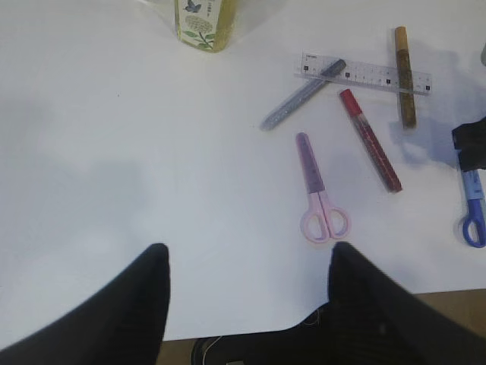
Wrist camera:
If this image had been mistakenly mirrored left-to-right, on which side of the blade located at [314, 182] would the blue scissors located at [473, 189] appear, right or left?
Left.
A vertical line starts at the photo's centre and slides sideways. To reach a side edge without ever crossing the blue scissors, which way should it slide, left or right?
Left.
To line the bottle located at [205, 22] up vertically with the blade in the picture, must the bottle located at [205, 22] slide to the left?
No.
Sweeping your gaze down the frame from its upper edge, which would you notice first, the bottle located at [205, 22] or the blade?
The bottle.
